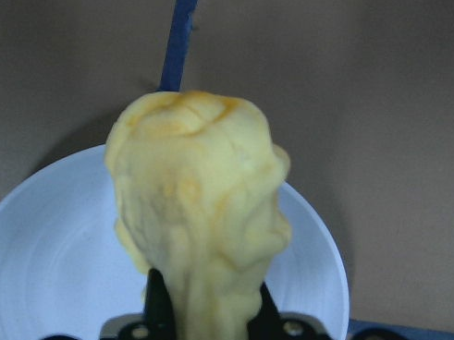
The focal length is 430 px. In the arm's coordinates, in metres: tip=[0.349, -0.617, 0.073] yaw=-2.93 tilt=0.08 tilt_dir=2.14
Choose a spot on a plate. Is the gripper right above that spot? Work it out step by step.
Plate: at (47, 269)
Going straight down, the gripper lands at: (189, 219)
Gap right in the picture ≈ -0.078 m
Gap up in the picture ≈ -0.024 m
Picture right, in the arm's axes = (cos(yaw), sin(yaw)) = (cos(-2.93), sin(-2.93)) = (-0.978, -0.210)
Picture up, in the arm's axes = (-sin(yaw), cos(yaw)) = (0.210, -0.978)
Move = gap right × picture right + gap up × picture up = -0.078 × (-0.978, -0.210) + (-0.024) × (0.210, -0.978) = (0.071, 0.040) m
Target = tip + move = (0.349, -0.617) + (0.071, 0.040) = (0.420, -0.577) m
Distance to move = √(0.071² + 0.040²) = 0.081 m
Lined up (within 0.02 m)? 0.081 ≥ 0.02, so no
